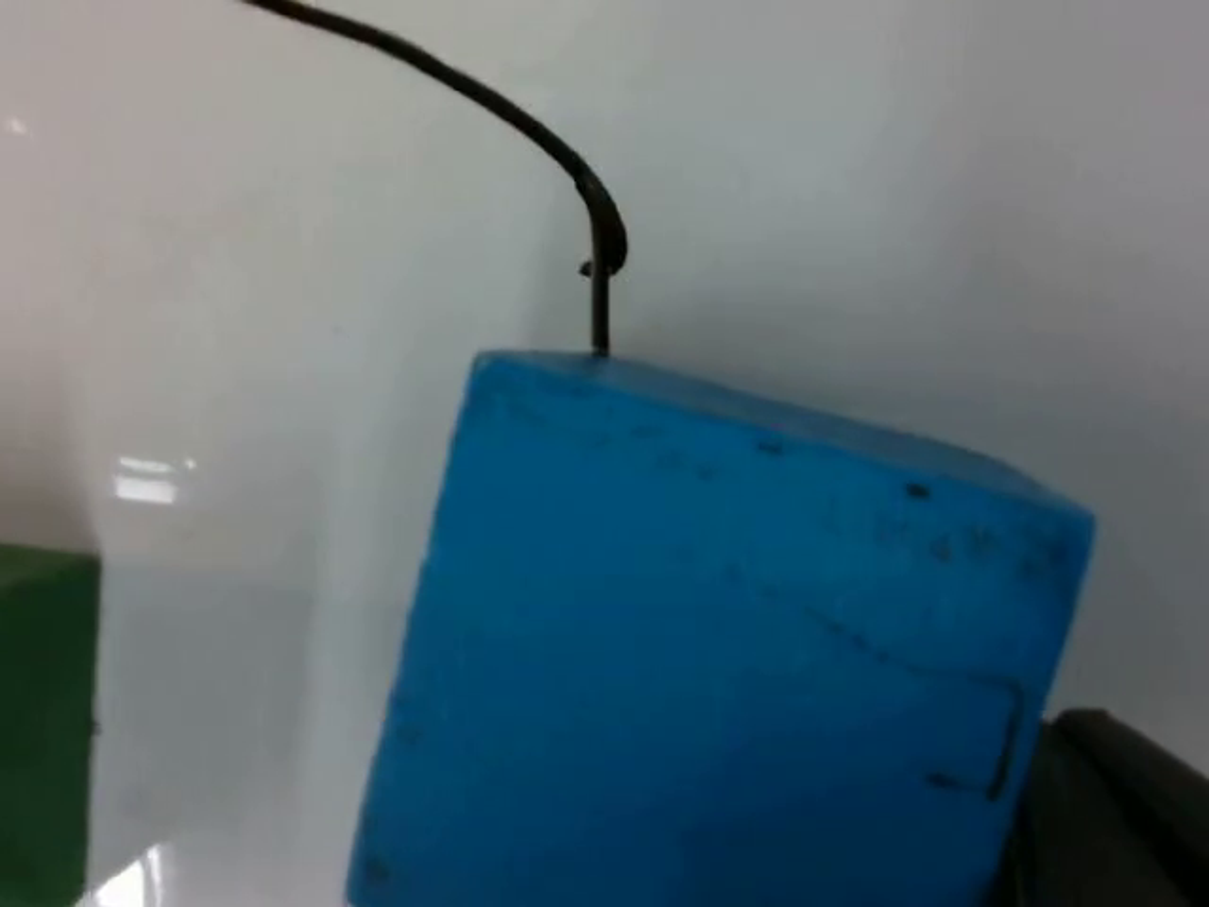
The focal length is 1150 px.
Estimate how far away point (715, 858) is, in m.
0.10
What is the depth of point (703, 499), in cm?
9.1
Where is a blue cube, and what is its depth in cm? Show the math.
Pixel: (730, 662)
Edge pixels: (411, 614), (1029, 765)
Apparent size = √((1029 - 411)² + (765 - 614)²) = 636 px
True size ≈ 5.1 cm
Distance = focal length × true size / apparent size = 1150 × 5.1 / 636 = 9.2 cm
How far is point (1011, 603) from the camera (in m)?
0.09
